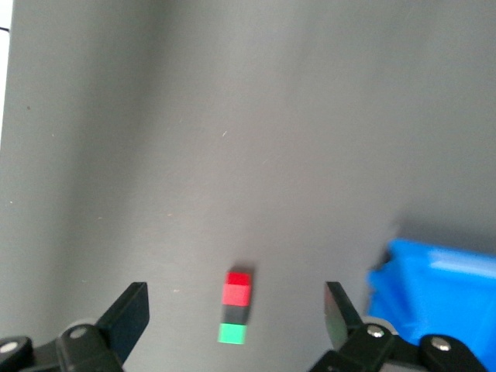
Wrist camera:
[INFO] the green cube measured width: 0.04 m.
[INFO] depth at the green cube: 0.48 m.
